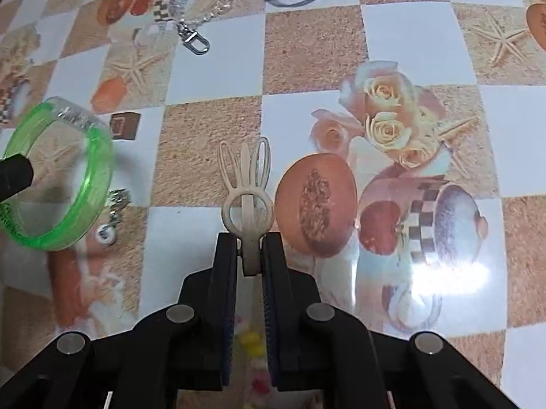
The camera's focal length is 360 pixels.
> Let's figure out how wide the round table is.
6.3 cm.
> depth from camera for the beige rabbit-shaped hair clip
14.1 cm.
